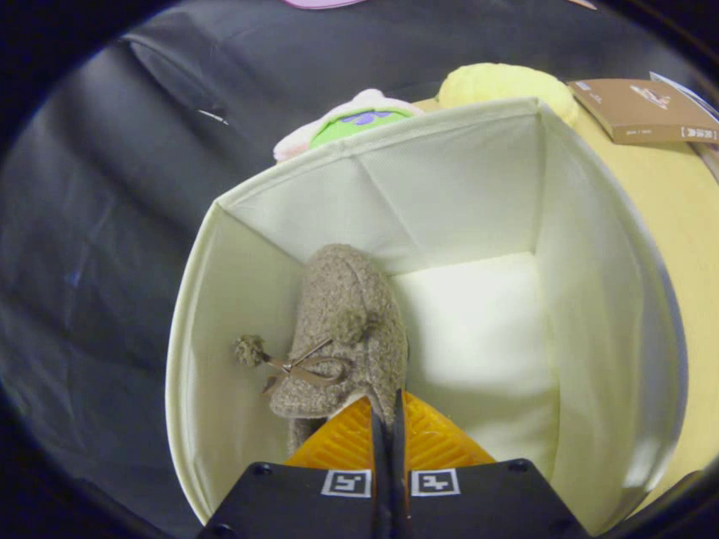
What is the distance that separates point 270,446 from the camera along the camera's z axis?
13.5cm

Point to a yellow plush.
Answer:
(508, 83)

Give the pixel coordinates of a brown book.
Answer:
(643, 108)

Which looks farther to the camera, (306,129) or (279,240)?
(306,129)

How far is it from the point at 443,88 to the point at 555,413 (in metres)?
0.40

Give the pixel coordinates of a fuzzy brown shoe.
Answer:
(342, 329)

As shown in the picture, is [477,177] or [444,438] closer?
[444,438]

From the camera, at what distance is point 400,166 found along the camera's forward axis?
0.14 m

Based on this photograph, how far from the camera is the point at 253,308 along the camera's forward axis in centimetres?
17.0

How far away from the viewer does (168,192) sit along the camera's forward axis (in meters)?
0.49

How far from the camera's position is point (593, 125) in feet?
0.73

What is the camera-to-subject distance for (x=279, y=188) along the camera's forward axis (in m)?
0.16

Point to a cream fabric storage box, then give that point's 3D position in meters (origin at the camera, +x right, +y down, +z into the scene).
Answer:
(605, 295), at (0.095, 0.010, 0.077)

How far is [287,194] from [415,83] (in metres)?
0.54

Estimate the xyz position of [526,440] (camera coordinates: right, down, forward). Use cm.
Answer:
(12.4, 14.9, 14.4)

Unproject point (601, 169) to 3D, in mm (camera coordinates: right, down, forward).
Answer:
(79, -42, 60)

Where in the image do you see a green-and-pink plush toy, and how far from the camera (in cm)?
(351, 121), 24.7 cm

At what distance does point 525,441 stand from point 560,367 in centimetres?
7.4

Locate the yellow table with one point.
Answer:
(699, 252)

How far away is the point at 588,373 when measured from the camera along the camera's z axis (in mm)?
93

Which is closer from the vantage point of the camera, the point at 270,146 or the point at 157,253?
the point at 157,253

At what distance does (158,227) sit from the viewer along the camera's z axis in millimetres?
482

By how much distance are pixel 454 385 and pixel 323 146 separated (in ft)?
0.68
